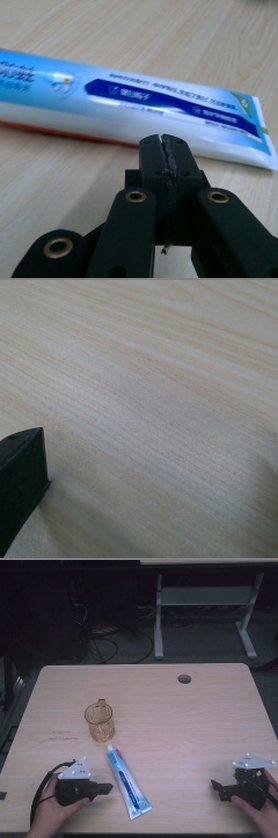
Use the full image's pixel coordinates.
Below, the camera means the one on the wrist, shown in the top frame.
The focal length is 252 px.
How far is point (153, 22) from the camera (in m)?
0.22
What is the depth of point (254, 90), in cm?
19.5
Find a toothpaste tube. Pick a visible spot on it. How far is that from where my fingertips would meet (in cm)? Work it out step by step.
Where the fingertips would meet: at (160, 155), depth ≈ 11.4 cm
Toothpaste tube: at (85, 99), depth ≈ 12.4 cm
Ahead = object depth − fingertip depth = 12.4 − 11.4 = 1.0 cm
Right of the fingertips ≈ -3.6 cm
Down from the fingertips ≈ -2.7 cm
Straight-line distance = √(ahead² + right² + down²) = √(1.0² + (-3.6)² + (-2.7)²) = 4.6 cm
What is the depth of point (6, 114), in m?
0.12
